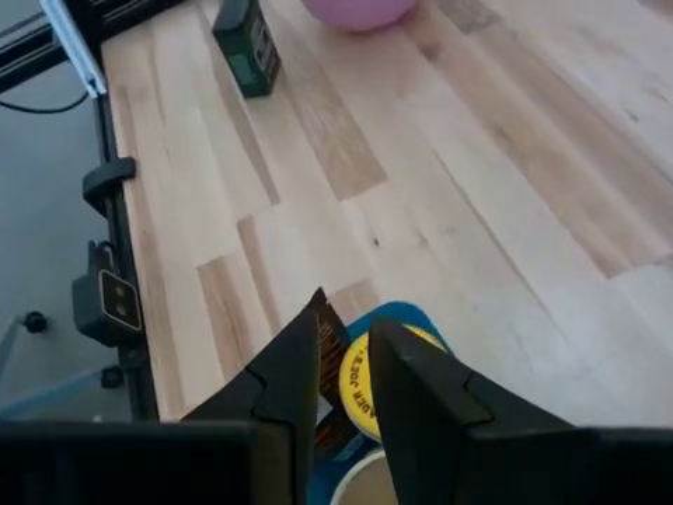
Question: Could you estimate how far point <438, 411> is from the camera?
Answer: Around 65 millimeters

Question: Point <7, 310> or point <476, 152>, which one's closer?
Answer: Point <476, 152>

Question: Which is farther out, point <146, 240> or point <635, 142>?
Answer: Point <146, 240>

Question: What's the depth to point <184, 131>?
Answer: Around 463 millimeters

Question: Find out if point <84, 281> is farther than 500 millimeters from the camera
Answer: Nope

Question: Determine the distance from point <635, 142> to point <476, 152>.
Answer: Around 110 millimeters

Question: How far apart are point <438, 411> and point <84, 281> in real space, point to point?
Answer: Around 332 millimeters

